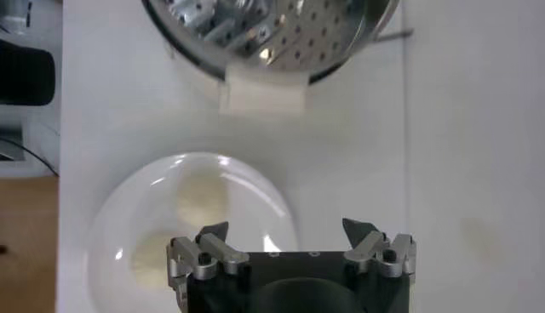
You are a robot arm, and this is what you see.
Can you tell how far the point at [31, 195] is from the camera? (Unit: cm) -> That's 102.5 centimeters.
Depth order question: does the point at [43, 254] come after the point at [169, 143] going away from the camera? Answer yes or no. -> Yes.
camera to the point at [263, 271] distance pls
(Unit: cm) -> The point at [263, 271] sits about 14.9 centimeters away.
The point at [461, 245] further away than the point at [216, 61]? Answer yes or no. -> Yes.
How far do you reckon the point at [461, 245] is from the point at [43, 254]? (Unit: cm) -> About 131.2 centimeters.
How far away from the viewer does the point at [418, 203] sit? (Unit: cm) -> That's 52.2 centimeters.
